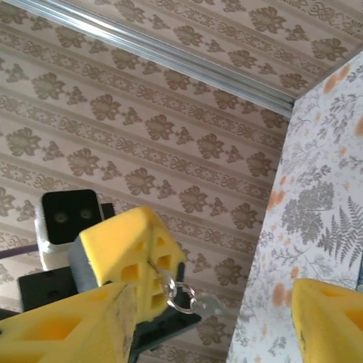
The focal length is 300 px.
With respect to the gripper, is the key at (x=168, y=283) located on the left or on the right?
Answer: left
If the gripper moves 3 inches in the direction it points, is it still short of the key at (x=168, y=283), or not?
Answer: No.
